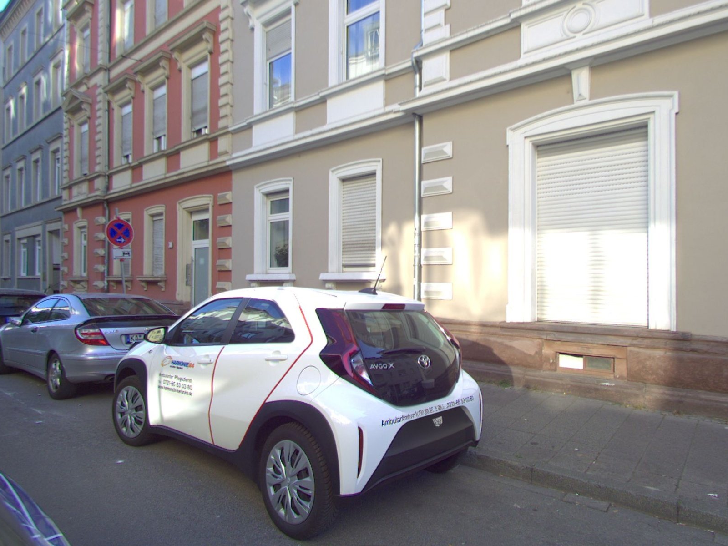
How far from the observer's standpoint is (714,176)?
4.80 meters

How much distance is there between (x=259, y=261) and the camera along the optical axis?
10344 millimetres

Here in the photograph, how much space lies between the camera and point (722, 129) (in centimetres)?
478

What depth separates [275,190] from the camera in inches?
396

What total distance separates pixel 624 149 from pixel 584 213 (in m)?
0.88

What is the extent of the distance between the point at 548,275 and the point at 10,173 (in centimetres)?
2785

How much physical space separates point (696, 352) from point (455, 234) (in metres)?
3.32

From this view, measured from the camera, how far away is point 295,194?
950 cm

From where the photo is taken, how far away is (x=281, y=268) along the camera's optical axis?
1014cm

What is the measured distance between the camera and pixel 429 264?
7.13 meters

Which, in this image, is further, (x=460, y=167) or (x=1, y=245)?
(x=1, y=245)

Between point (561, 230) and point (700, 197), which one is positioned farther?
point (561, 230)

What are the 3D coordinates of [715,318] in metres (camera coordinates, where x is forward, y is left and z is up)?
(4.78, -3.78, -0.47)

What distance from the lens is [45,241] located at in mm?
19949

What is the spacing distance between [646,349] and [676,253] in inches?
43.3

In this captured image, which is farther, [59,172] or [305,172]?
[59,172]

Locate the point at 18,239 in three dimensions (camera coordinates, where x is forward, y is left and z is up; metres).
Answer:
(22.87, 16.99, 1.61)

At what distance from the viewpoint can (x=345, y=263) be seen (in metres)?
8.81

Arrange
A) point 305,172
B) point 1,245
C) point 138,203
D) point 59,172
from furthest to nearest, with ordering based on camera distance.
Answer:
point 1,245, point 59,172, point 138,203, point 305,172

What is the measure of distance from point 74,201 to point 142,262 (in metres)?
5.38

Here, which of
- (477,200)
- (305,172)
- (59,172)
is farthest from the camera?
(59,172)

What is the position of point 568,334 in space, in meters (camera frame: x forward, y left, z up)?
(5.69, -2.59, -0.76)

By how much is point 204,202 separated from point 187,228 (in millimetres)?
1242
